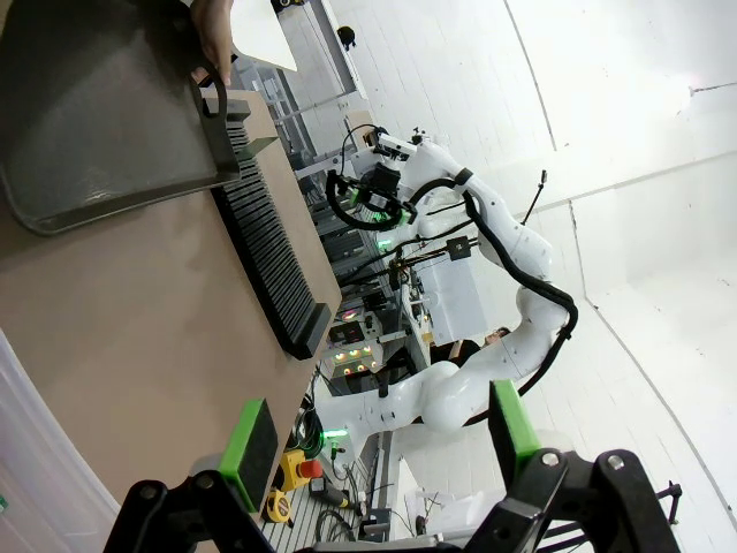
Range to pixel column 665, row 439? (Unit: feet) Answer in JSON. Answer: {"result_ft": 8.0}
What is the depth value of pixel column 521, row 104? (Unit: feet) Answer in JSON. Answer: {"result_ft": 12.1}
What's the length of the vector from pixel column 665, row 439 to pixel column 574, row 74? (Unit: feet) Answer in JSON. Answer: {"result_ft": 11.2}
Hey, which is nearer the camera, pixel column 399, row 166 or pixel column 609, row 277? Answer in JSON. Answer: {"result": "pixel column 399, row 166"}
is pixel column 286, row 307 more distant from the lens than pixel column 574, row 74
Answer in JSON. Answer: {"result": false}
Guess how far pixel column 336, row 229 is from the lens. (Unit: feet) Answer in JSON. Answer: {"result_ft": 8.7}
